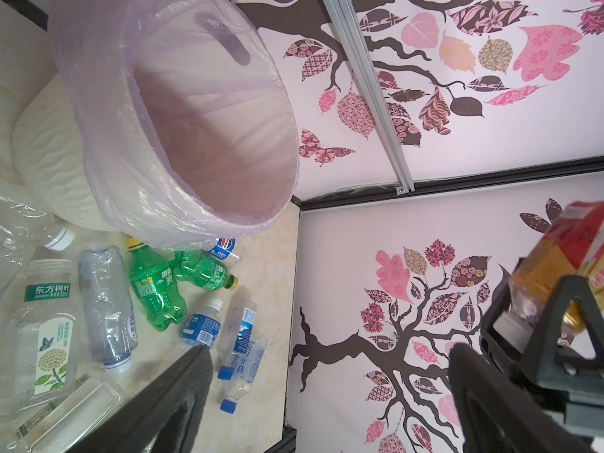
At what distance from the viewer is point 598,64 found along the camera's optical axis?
375 millimetres

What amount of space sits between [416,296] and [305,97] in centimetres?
62.4

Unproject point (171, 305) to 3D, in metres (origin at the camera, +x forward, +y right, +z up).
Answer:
(0.481, -0.228, -0.129)

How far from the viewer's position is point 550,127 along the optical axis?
0.521 metres

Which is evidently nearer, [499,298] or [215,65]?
[499,298]

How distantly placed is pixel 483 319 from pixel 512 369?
0.218 feet

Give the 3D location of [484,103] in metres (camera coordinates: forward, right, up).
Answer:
(0.487, 0.385, 0.242)

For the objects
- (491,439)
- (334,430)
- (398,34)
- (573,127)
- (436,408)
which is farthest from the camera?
(334,430)

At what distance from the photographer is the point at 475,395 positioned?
0.243 ft

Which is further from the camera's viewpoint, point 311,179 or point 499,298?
point 311,179

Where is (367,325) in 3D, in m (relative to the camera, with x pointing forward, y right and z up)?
(0.820, 0.217, -0.301)

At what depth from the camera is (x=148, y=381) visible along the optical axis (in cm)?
49.1

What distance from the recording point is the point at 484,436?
0.073 meters

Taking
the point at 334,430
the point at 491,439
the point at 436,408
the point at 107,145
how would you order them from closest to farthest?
the point at 491,439 → the point at 107,145 → the point at 436,408 → the point at 334,430

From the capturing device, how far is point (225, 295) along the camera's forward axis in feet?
2.173

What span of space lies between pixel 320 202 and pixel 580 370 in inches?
35.35

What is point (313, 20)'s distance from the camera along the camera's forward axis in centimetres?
39.5

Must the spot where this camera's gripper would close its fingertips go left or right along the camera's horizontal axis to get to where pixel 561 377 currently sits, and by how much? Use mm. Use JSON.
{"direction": "right", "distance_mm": 174}

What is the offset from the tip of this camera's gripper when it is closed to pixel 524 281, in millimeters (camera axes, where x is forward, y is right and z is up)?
(109, 187, 1)

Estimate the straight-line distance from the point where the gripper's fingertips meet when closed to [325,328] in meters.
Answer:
0.850

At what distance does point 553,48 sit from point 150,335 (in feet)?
2.766

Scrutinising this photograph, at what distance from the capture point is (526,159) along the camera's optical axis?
2.102 ft

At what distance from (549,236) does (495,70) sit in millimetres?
369

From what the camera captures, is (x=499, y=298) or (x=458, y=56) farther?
(x=458, y=56)

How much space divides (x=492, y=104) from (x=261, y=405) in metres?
0.909

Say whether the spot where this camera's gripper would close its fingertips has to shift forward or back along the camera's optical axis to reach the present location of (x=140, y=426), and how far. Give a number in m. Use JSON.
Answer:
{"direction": "back", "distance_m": 0.025}

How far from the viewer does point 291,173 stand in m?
0.417
